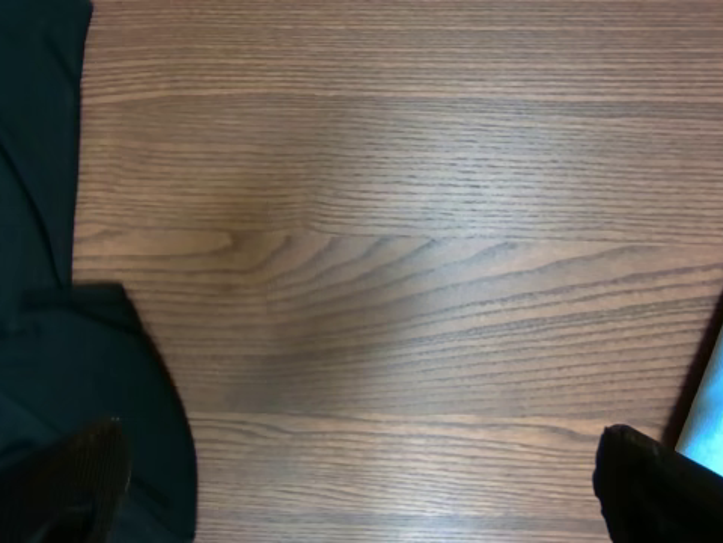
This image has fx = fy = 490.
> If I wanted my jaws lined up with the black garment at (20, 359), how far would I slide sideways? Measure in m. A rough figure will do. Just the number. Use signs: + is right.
-0.22
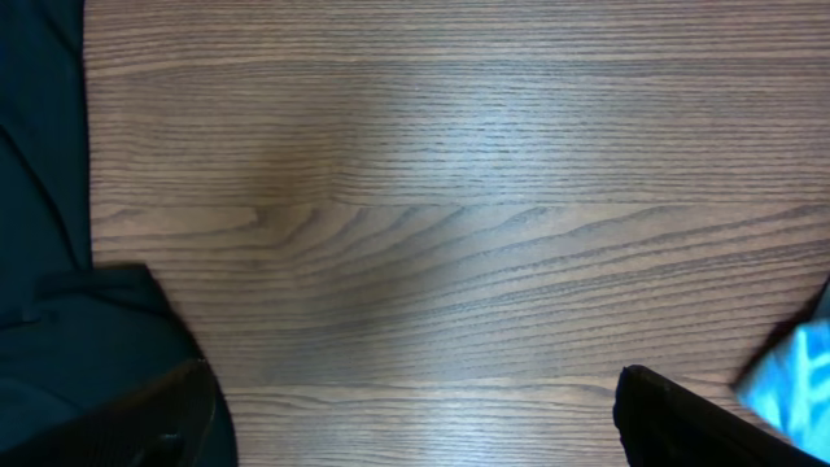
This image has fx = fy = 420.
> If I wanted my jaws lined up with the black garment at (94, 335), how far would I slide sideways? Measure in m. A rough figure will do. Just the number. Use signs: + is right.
-0.20
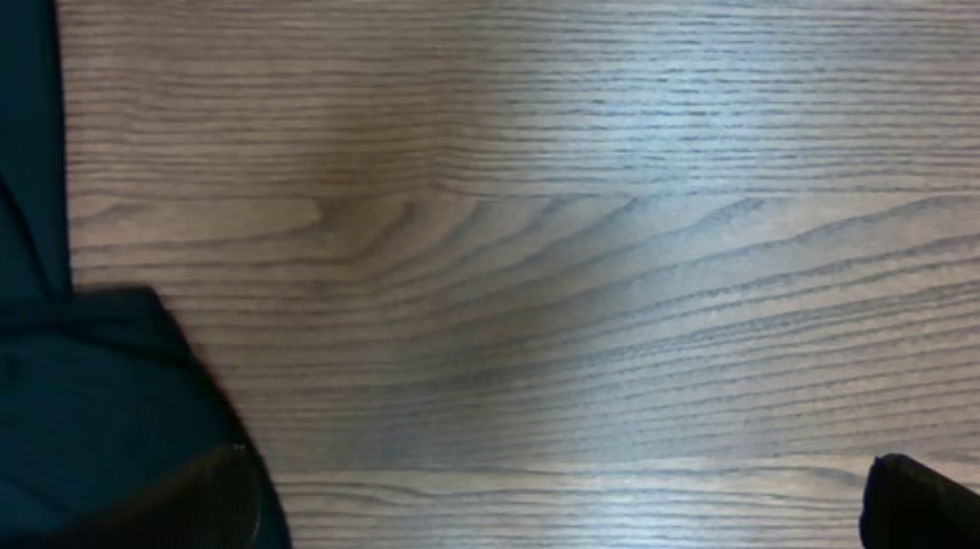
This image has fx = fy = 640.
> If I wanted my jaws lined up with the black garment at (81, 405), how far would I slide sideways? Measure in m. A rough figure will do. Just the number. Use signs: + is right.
-0.20
